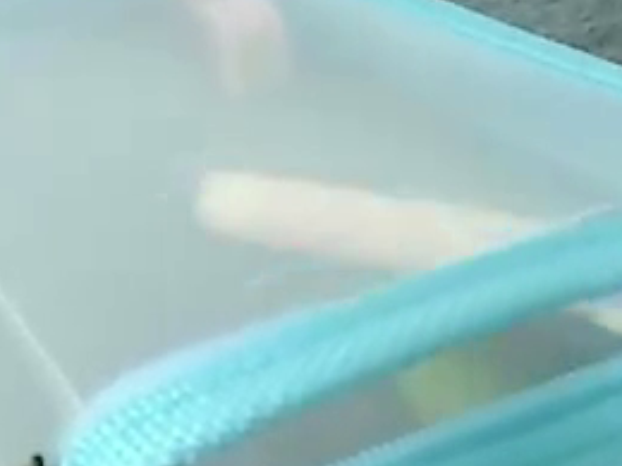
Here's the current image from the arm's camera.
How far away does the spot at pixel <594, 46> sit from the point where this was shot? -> 0.292 m.
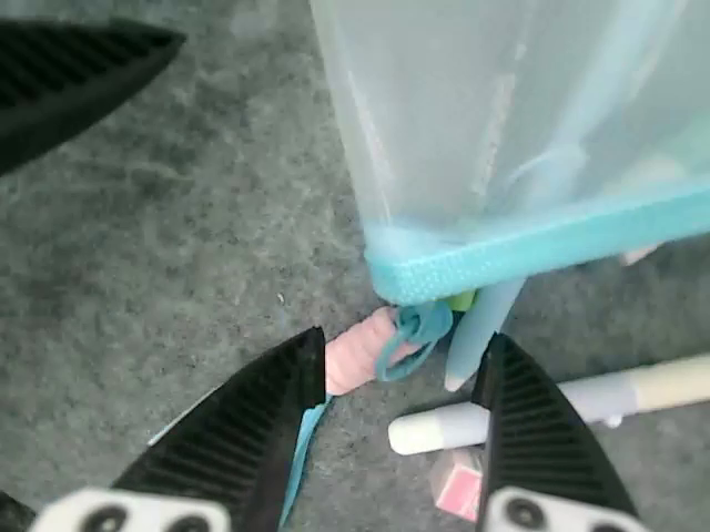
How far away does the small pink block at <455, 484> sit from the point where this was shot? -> 0.147 m.
